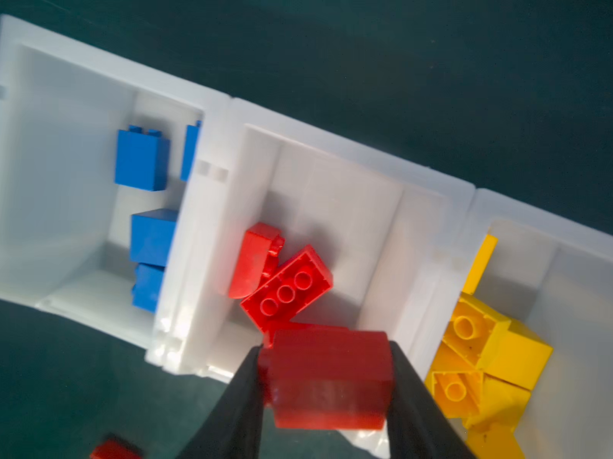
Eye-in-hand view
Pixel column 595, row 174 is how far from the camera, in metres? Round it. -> 0.18 metres
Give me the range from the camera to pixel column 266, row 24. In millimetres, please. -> 185 millimetres
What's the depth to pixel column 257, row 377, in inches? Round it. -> 3 inches
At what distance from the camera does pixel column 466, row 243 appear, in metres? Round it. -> 0.12 metres
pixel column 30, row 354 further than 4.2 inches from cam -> Yes
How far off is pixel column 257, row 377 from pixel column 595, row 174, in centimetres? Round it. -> 26 centimetres
